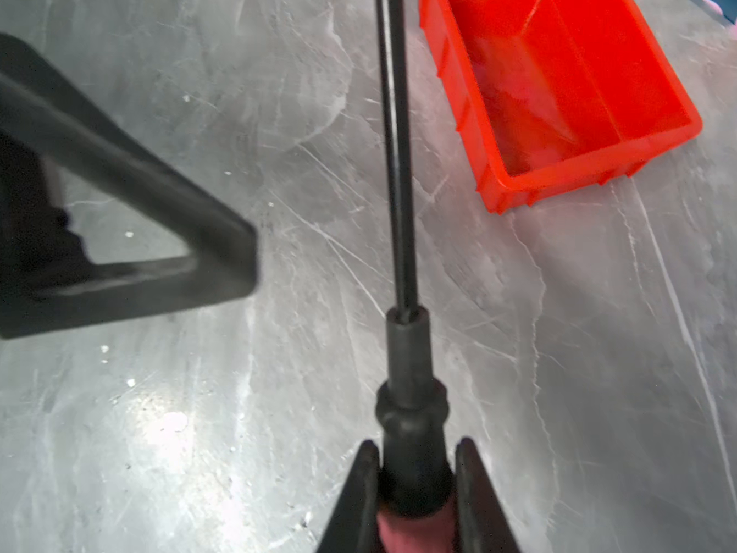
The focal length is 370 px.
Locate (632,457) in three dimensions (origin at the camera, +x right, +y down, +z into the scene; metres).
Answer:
(0.163, 0.104, 0.221)

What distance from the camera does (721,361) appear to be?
0.231 metres

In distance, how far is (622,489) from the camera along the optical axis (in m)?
0.217

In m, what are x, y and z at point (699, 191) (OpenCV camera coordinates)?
(0.255, -0.061, 0.260)

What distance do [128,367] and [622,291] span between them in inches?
12.81

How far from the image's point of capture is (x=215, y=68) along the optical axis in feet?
0.968

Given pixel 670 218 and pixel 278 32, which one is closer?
pixel 670 218

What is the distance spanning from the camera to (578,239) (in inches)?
9.97

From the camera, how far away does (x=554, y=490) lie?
21.8 centimetres

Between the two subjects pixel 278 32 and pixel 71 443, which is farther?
pixel 278 32

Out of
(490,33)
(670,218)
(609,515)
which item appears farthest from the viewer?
(490,33)

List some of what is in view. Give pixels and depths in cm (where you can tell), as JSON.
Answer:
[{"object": "screwdriver", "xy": [399, 169]}, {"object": "bench", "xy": [147, 444], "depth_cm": 23.2}, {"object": "bin", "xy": [574, 32], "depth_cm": 28.4}]

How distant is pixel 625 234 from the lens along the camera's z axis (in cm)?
25.3

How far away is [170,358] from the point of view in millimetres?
243

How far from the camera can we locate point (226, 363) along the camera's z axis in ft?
0.791

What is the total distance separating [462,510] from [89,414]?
25.0cm

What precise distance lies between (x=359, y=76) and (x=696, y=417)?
0.327 meters

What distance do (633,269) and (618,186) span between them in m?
0.061
